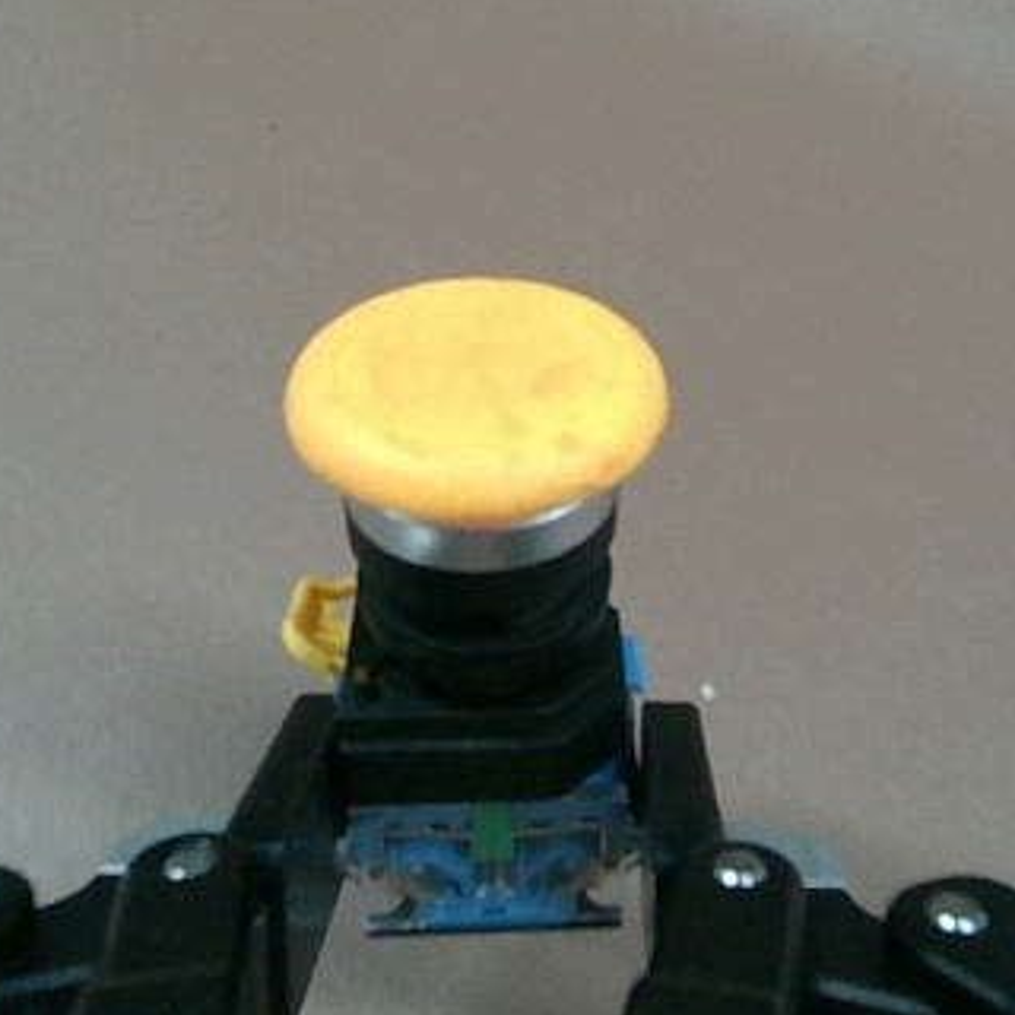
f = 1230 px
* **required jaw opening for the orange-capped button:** 3.8cm
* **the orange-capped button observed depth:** 12.0cm
